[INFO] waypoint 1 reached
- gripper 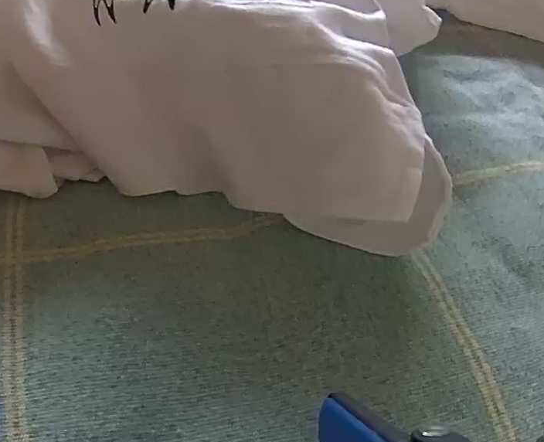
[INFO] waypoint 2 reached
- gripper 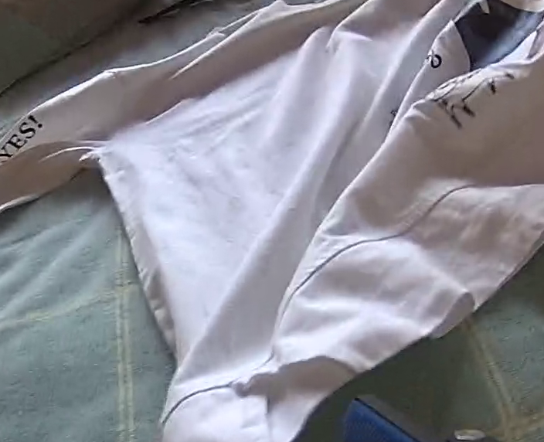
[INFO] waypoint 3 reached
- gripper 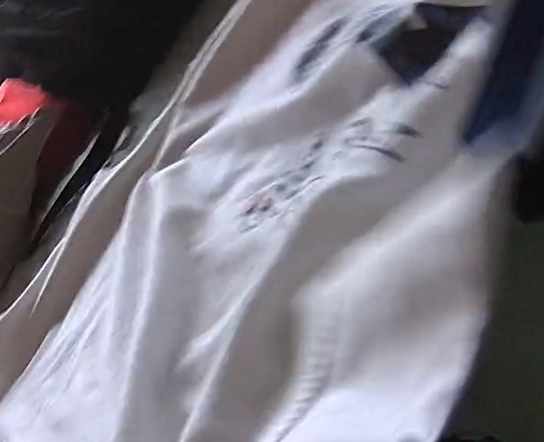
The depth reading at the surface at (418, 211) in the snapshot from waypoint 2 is 28.8cm.
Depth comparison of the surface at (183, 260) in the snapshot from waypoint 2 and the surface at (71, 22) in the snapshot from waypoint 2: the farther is the surface at (71, 22) in the snapshot from waypoint 2.
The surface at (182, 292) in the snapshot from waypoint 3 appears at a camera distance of 27.7cm.
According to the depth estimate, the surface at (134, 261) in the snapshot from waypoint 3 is 35.0cm from the camera.
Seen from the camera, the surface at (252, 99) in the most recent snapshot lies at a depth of 37.2cm.
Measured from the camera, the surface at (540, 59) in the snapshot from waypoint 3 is 12.7cm away.
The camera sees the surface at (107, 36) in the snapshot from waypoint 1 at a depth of 22.8cm.
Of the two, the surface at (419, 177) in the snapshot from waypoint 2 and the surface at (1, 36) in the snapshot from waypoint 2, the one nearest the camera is the surface at (419, 177) in the snapshot from waypoint 2.
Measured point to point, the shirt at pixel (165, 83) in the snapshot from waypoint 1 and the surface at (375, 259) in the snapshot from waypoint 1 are 10.9cm apart.
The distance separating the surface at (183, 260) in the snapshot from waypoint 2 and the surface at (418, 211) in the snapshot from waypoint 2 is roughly 12.9cm.
